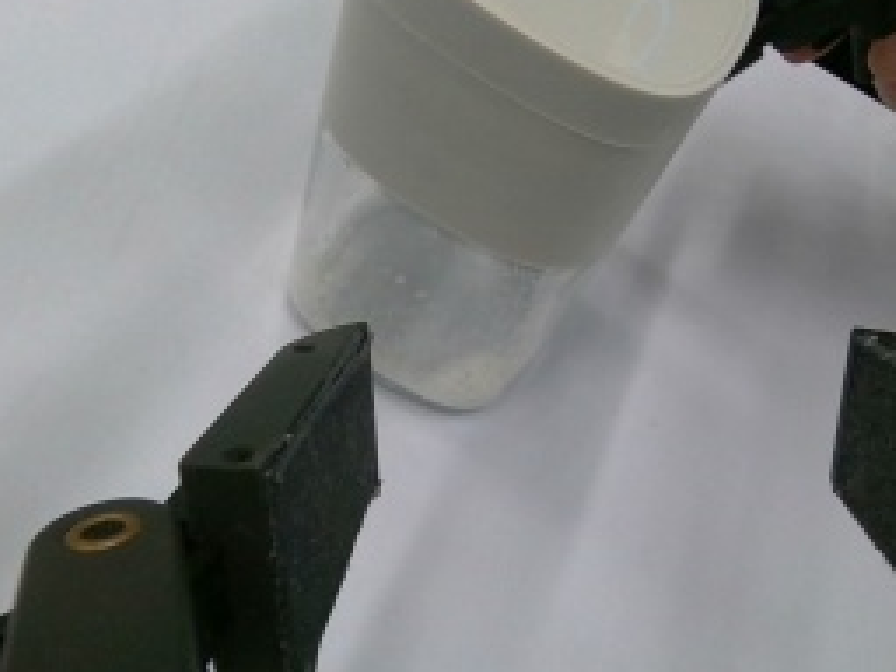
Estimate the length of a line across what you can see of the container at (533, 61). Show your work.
Physical span: about 6.8 cm
Edge pixels: (319, 125), (645, 189)
Span in pixels = sqrt((645 - 319)^2 + (189 - 125)^2) = 332 px
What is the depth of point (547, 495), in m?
0.21
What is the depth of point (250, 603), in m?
0.07
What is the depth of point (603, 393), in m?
0.24
